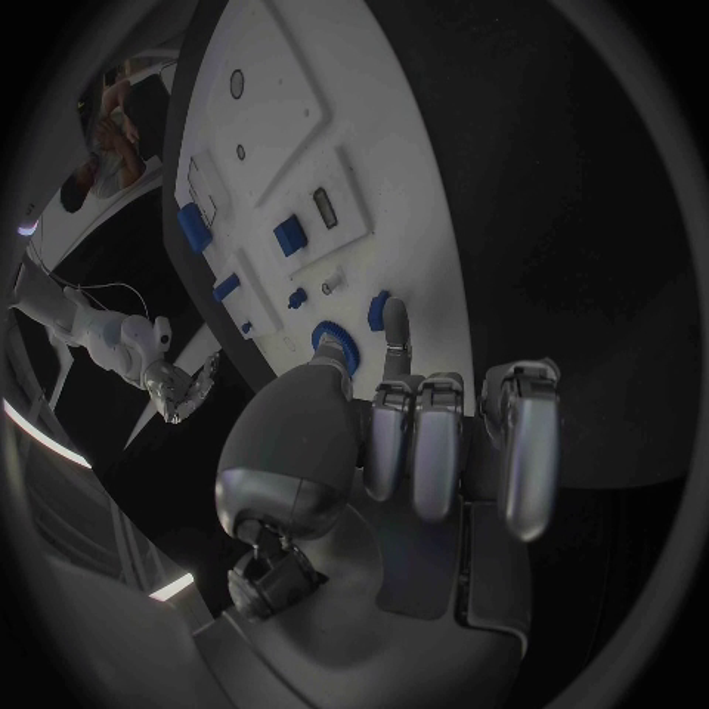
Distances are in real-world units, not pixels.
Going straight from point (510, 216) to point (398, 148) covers 72 millimeters.
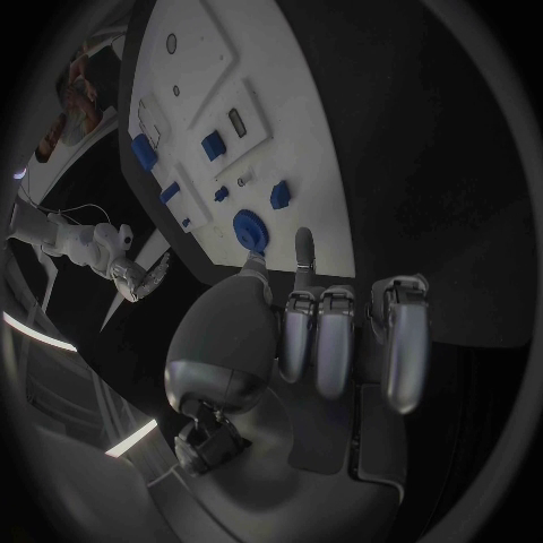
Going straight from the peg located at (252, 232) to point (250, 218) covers 16 millimeters.
